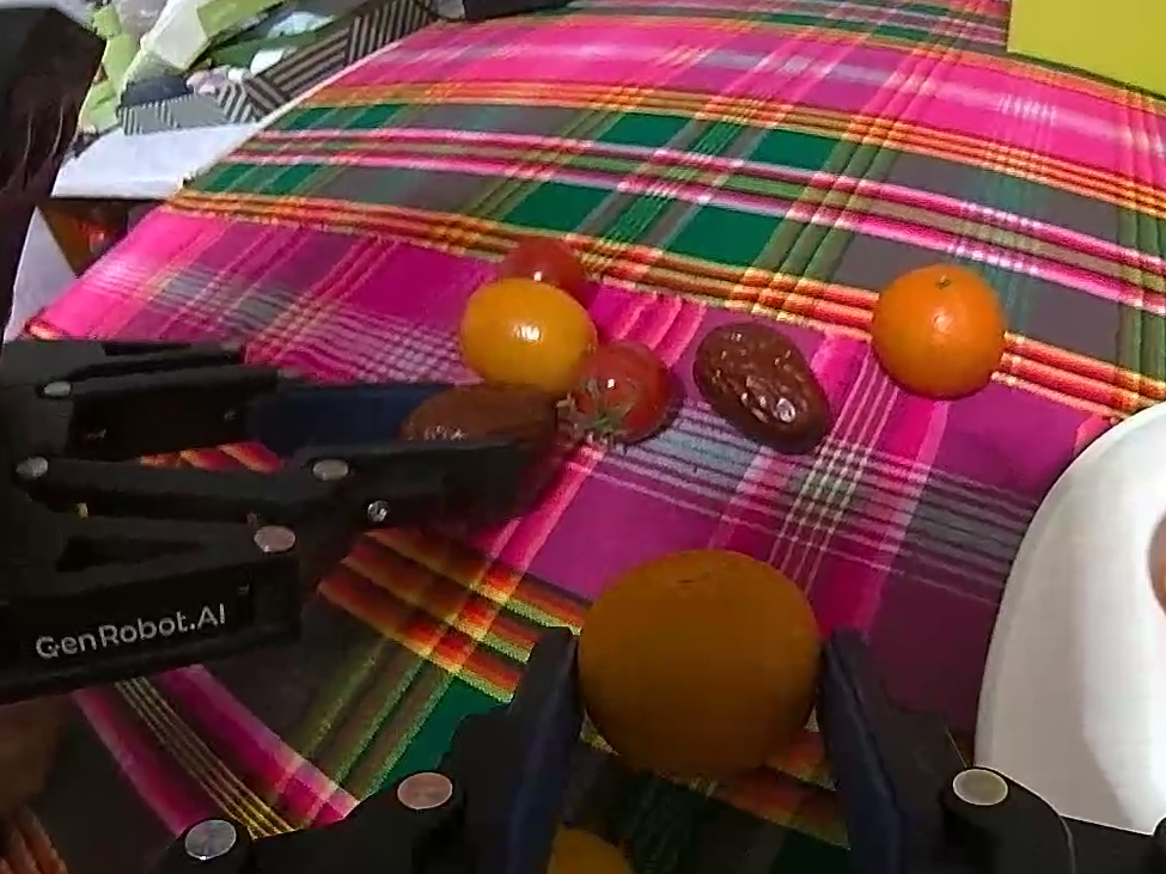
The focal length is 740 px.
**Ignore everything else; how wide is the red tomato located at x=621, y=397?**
It measures about 2.8 centimetres.

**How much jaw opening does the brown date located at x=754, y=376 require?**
My estimate is 2.5 centimetres.

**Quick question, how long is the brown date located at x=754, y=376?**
My estimate is 4.0 centimetres.

